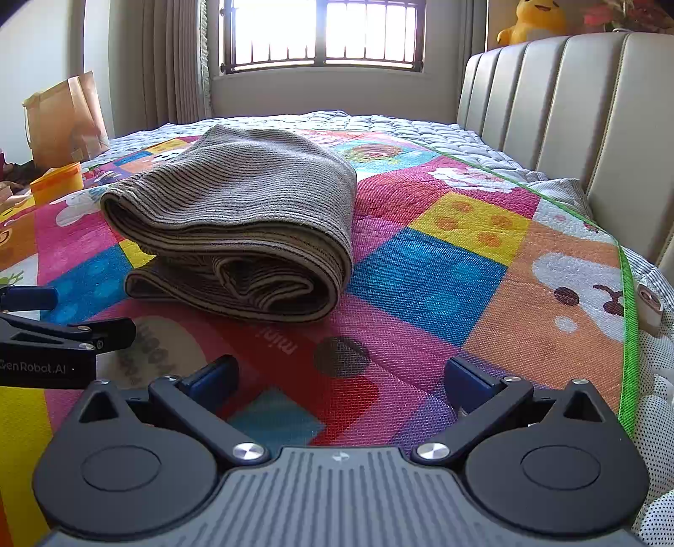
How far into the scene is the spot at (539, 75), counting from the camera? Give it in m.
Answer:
Roughly 0.46m.
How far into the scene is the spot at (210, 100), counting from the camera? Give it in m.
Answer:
Roughly 1.82m.
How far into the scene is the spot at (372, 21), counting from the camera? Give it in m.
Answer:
Roughly 1.52m.
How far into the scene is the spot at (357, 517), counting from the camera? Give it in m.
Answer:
Roughly 0.04m.
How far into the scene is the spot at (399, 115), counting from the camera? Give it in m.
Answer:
Roughly 1.83m.
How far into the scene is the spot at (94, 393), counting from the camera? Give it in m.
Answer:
Roughly 0.06m.
